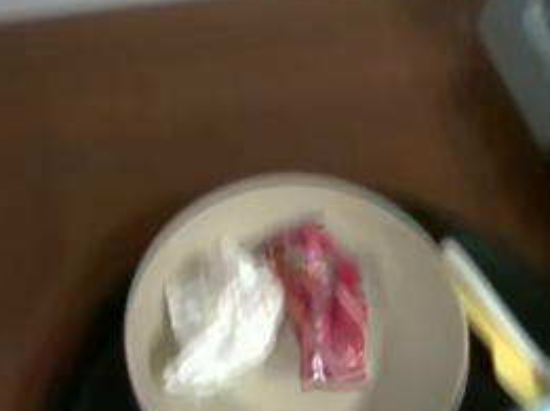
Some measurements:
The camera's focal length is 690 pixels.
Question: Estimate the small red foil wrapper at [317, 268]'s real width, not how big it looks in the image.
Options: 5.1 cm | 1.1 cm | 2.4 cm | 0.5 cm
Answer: 5.1 cm

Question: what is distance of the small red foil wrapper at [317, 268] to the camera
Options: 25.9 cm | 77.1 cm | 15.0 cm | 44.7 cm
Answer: 44.7 cm

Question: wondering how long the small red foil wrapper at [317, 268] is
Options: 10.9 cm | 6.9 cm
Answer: 10.9 cm

